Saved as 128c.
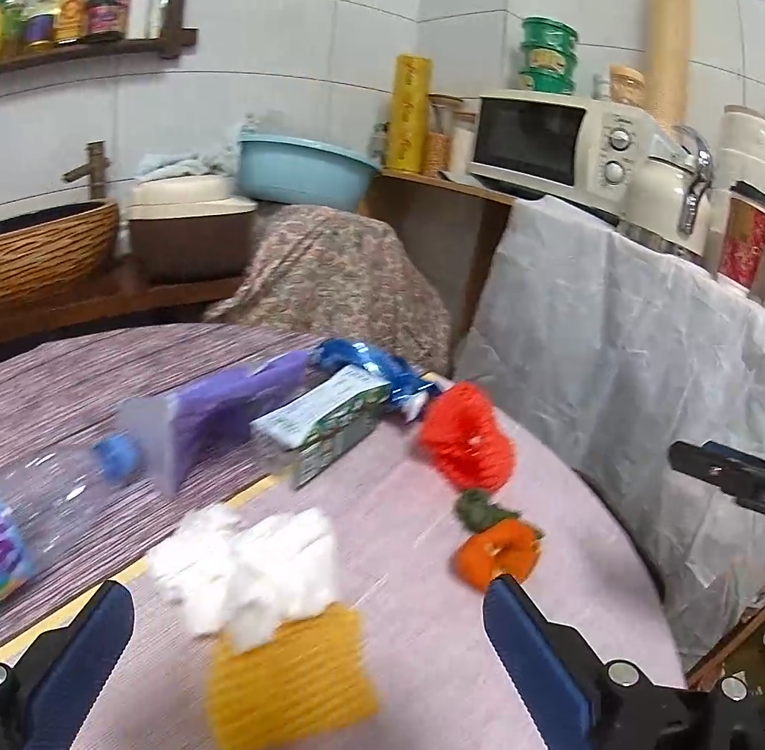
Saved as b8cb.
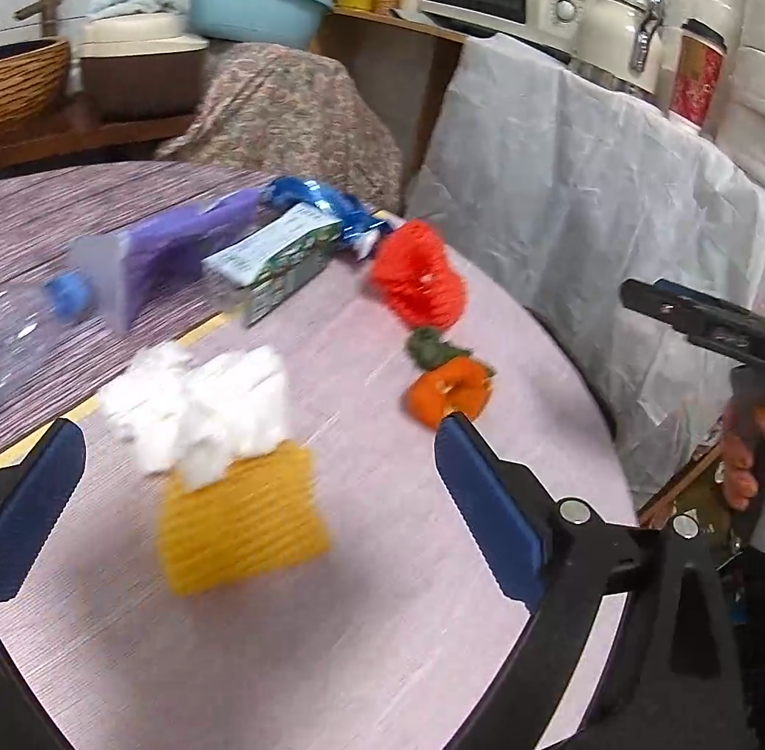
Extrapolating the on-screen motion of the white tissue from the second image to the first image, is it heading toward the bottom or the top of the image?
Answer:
the bottom
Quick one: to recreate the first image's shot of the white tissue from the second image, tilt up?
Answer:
yes
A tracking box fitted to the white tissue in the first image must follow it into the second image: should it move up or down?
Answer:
up
